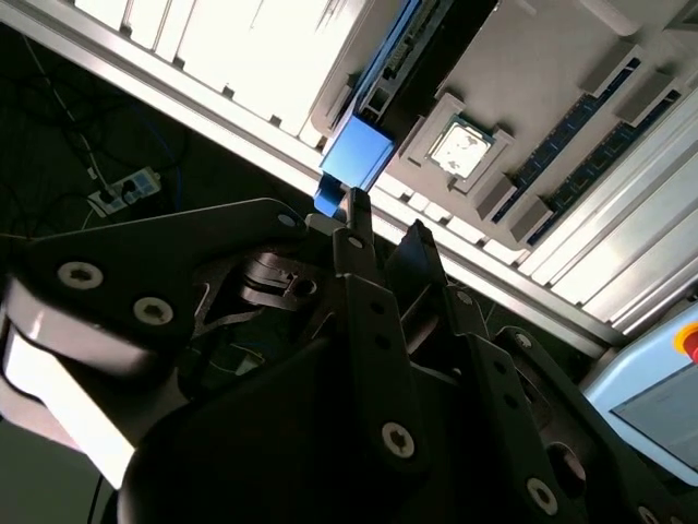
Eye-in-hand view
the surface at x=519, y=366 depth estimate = 11 centimeters
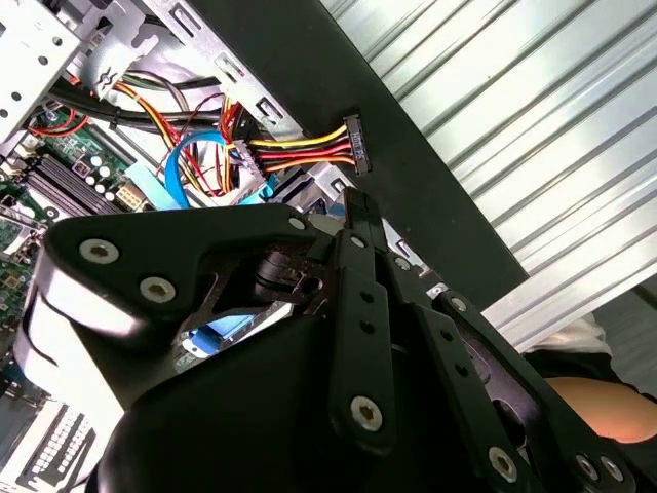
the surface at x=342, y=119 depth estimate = 17 centimeters
